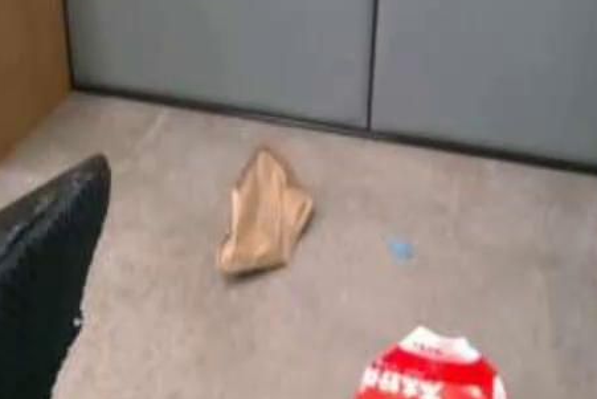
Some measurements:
> Looking at this photo, what's the depth of the tan paper bag near (265, 214)? [mm]
around 931mm
> Looking at this photo, what's the depth of the red-and-white packet near (436, 397)? [mm]
around 680mm
> Before I pick it up, is the tan paper bag near (265, 214) wider than 50mm? (yes/no)
yes
> Longest visible extent of the tan paper bag near (265, 214)? [mm]
around 172mm
